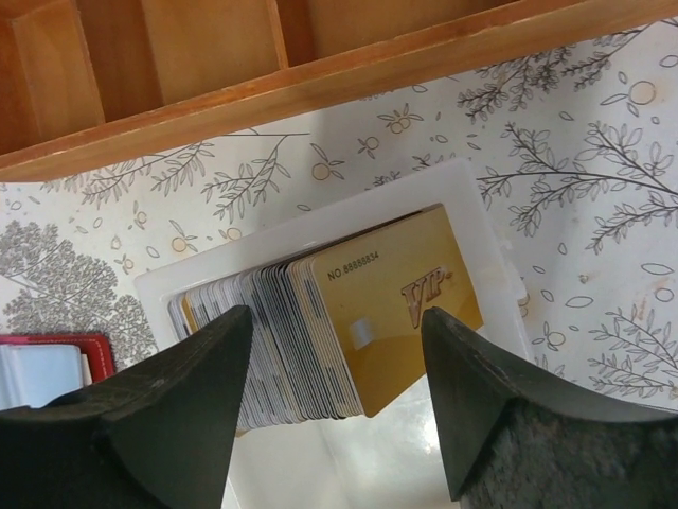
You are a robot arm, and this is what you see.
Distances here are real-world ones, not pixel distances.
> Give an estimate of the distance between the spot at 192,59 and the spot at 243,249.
12.6 centimetres.
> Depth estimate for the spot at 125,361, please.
26.7 centimetres.
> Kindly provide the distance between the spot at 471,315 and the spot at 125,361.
21.1 centimetres.
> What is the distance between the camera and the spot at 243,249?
14.7 centimetres.
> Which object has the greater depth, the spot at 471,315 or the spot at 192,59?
The spot at 192,59.
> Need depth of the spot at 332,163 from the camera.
21.5 centimetres.
